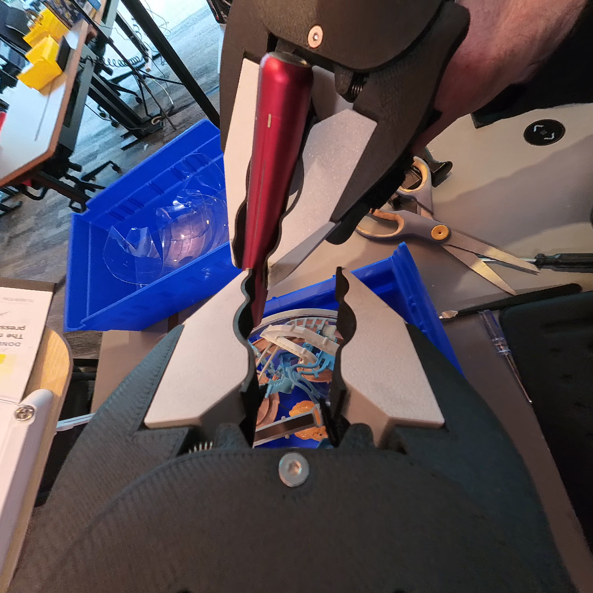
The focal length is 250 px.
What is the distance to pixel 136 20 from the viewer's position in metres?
0.83

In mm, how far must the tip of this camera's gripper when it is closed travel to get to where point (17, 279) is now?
263

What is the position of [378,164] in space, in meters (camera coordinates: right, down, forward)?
(0.032, -0.051, 0.097)

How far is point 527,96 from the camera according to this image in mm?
136

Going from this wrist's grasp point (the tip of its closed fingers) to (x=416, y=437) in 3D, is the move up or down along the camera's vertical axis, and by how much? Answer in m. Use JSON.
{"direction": "down", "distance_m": 0.048}

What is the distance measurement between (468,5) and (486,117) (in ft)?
0.30

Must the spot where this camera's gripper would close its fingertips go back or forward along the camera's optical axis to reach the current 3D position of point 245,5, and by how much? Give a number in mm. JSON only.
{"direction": "back", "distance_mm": 52}

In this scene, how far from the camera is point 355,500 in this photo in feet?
0.15

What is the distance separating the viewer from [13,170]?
1511 mm

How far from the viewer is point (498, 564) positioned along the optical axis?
0.126 feet

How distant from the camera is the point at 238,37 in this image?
0.10 m

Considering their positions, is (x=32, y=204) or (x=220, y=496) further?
(x=32, y=204)

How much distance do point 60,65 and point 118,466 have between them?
8.676 ft

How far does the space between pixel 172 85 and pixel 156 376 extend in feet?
11.70

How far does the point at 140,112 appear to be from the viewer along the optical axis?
2637 millimetres

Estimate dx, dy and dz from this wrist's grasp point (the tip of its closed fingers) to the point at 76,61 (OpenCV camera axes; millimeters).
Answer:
(-1451, -1533, 1487)

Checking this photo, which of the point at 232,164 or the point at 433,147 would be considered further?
the point at 433,147

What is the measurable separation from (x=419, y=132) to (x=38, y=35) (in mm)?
3217

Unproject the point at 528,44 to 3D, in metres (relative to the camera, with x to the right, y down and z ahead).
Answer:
(0.094, -0.102, 0.101)

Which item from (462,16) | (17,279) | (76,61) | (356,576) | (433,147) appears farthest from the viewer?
(76,61)

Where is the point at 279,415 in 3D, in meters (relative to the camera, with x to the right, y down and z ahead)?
(-0.016, 0.113, 0.235)

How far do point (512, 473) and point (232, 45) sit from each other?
17.1 centimetres

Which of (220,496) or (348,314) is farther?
(348,314)

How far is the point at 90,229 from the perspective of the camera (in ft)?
1.39

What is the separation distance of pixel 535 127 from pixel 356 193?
33.5cm

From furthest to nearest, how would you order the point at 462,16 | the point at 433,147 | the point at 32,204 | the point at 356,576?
the point at 32,204 > the point at 433,147 > the point at 462,16 > the point at 356,576

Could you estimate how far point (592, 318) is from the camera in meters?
0.21
